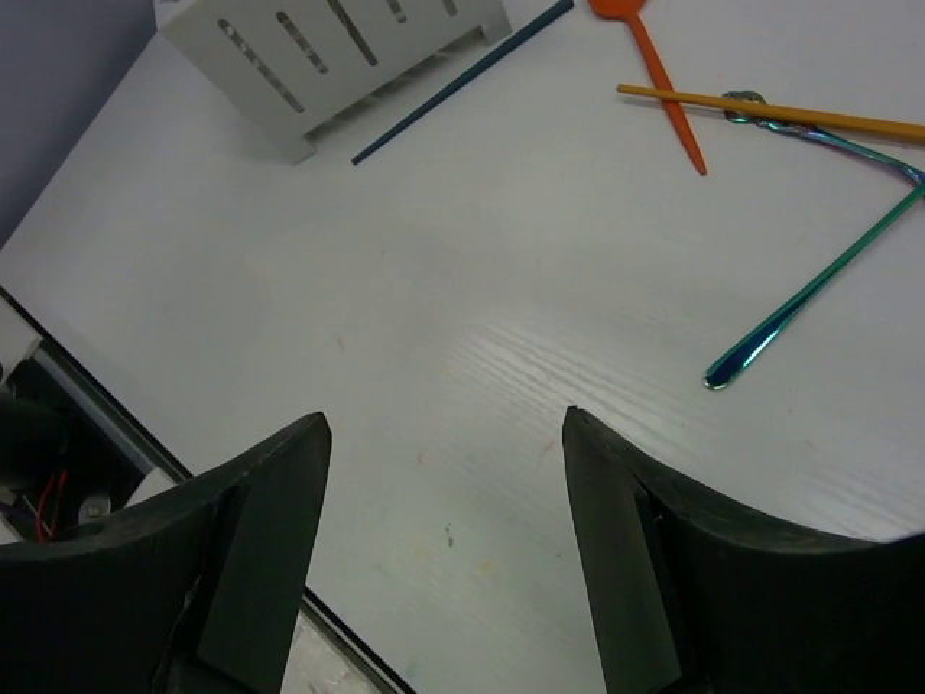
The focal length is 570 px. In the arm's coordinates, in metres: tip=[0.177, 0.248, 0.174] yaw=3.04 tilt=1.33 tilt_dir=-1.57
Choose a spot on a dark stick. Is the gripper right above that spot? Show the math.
Dark stick: at (538, 22)
Spot straight below the gripper: (578, 512)
Error right in the picture ≈ 0.008 m (as if seen from straight overhead; perspective puts the point's pixel left of the landing spot)
Error up in the picture ≈ 0.320 m
Picture right, in the arm's axes = (cos(yaw), sin(yaw)) = (cos(3.04), sin(3.04)) = (-0.995, 0.101)
Picture up, in the arm's axes = (-sin(yaw), cos(yaw)) = (-0.101, -0.995)
Move = error right × picture right + error up × picture up = 0.008 × (-0.995, 0.101) + 0.320 × (-0.101, -0.995) = (-0.040, -0.318) m
New position = tip + move = (0.177, 0.248) + (-0.040, -0.318) = (0.137, -0.070) m
Distance to move = √((-0.040)² + (-0.318)²) = 0.321 m
Lined up (within 0.02 m)? 0.321 ≥ 0.02, so no
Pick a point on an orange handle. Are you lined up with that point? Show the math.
Orange handle: at (656, 71)
Spot straight below the gripper: (578, 512)
Error right in the picture ≈ 0.075 m
Error up in the picture ≈ 0.245 m
Picture right, in the arm's axes = (cos(yaw), sin(yaw)) = (cos(3.04), sin(3.04)) = (-0.995, 0.101)
Picture up, in the arm's axes = (-sin(yaw), cos(yaw)) = (-0.101, -0.995)
Move = error right × picture right + error up × picture up = 0.075 × (-0.995, 0.101) + 0.245 × (-0.101, -0.995) = (-0.099, -0.236) m
New position = tip + move = (0.177, 0.248) + (-0.099, -0.236) = (0.078, 0.012) m
Distance to move = √((-0.099)² + (-0.236)²) = 0.256 m
Lined up (within 0.02 m)? 0.256 ≥ 0.02, so no
